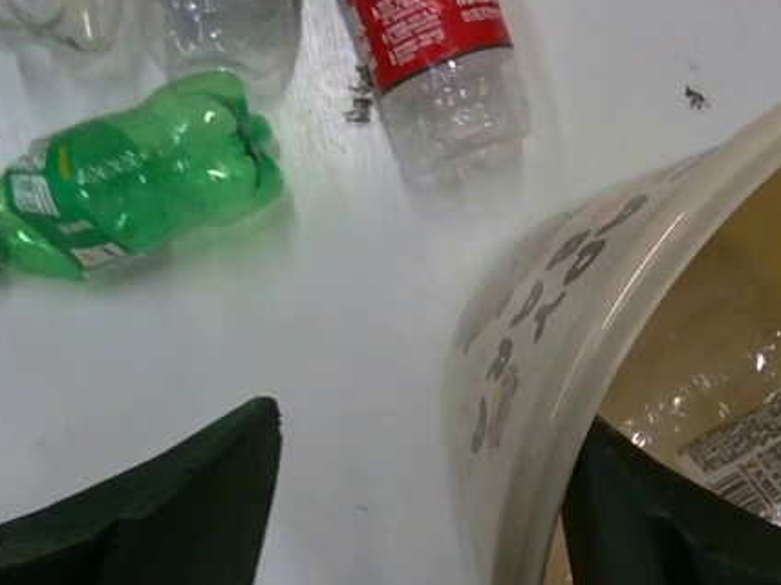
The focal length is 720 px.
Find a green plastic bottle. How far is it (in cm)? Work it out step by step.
Pixel: (110, 187)
Edges: (67, 130), (123, 259)
Apparent span = √((123 - 67)² + (259 - 130)²) = 141 px
Real span ≈ 5.5 cm
Depth = focal length × real span / apparent span = 720 × 5.5 / 141 = 28.1 cm
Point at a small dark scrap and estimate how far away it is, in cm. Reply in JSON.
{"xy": [359, 114], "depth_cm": 34.7}
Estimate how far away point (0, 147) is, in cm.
33.1
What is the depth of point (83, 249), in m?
0.298
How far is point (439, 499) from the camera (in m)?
0.371
